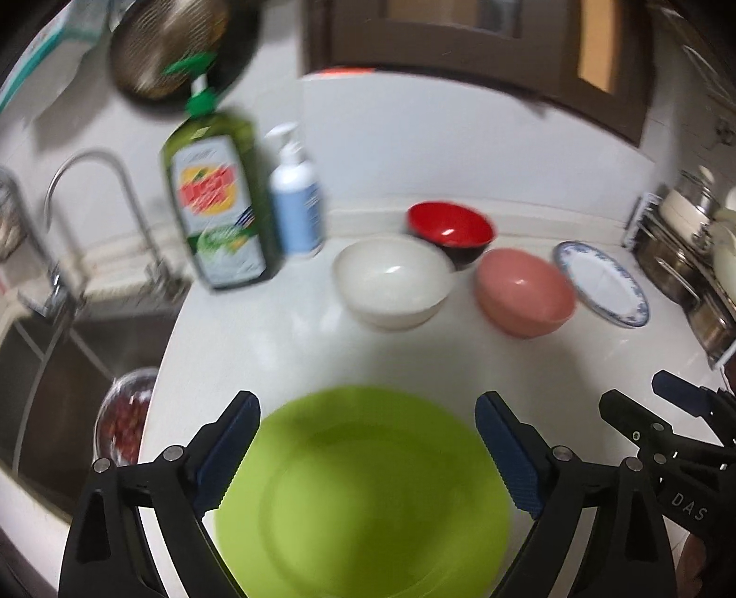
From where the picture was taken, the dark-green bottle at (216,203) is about 10.2 inches away.
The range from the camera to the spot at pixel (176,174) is 8.8 inches.
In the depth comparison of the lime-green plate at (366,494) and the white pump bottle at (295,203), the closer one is the lime-green plate.
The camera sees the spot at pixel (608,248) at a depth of 19.0 inches.
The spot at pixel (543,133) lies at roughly 13.4 inches from the camera.
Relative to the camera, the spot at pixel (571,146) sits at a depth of 13.9 inches.
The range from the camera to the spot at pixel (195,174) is 9.0 inches.
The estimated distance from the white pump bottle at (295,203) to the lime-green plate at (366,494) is 12.2 inches.
